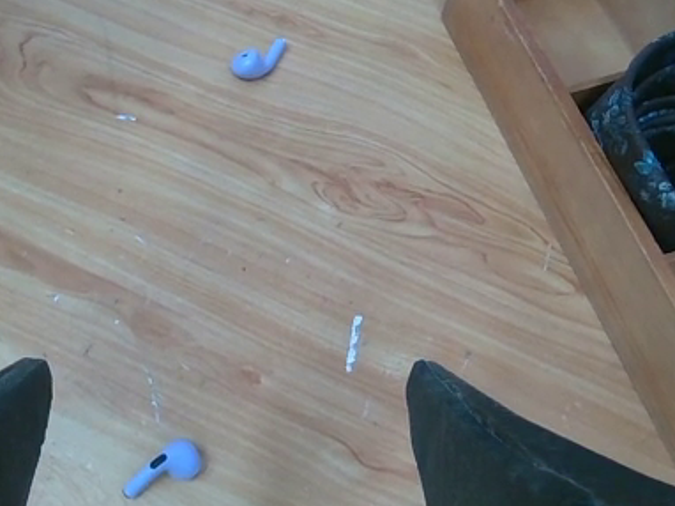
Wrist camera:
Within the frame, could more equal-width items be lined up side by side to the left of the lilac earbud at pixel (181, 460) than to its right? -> no
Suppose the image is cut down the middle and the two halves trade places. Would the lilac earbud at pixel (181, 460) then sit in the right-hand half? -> yes
